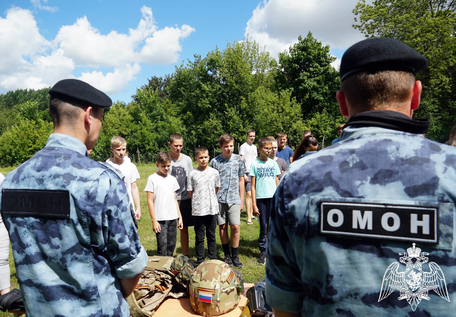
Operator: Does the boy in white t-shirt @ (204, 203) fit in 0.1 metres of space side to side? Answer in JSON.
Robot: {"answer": false}
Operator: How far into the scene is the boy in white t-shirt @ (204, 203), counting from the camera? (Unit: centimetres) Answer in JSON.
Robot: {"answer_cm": 444.2}
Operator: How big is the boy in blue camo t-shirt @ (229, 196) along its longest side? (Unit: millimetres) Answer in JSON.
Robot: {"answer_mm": 1736}
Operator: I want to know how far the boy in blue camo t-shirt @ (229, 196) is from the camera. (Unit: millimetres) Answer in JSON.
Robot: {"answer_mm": 4670}
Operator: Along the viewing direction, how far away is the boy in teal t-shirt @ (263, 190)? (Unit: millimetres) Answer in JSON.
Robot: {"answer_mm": 4811}
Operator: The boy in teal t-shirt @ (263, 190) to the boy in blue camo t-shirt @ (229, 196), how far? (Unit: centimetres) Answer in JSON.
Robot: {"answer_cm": 47.8}
